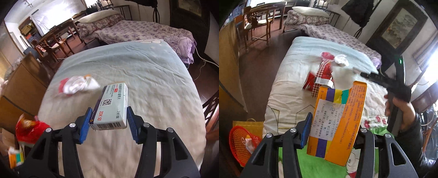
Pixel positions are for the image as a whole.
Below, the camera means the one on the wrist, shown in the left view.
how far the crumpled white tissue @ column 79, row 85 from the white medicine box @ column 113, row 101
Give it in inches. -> 3.9
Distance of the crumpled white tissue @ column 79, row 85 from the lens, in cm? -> 18.1
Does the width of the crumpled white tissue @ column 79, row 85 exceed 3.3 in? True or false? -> False.
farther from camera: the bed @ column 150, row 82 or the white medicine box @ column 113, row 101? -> bed
